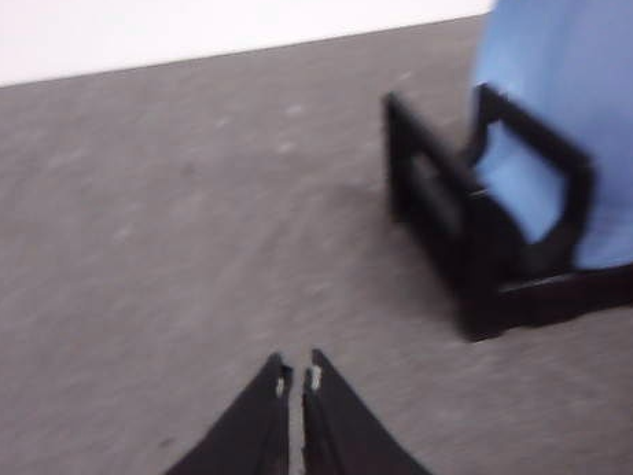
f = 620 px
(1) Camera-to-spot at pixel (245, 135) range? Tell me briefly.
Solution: About 19.9 inches from the camera.
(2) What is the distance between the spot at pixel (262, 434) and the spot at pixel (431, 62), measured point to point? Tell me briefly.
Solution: Roughly 22.1 inches in a straight line.
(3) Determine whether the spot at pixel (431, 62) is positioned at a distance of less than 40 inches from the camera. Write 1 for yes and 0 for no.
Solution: 1
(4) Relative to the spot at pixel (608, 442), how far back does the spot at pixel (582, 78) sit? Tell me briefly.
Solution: Roughly 3.7 inches.
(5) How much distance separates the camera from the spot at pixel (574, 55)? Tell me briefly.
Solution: 13.5 inches.
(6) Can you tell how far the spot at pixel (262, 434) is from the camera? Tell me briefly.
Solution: It's about 3.6 inches away.
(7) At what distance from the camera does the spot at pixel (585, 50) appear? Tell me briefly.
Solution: Estimated at 13.2 inches.
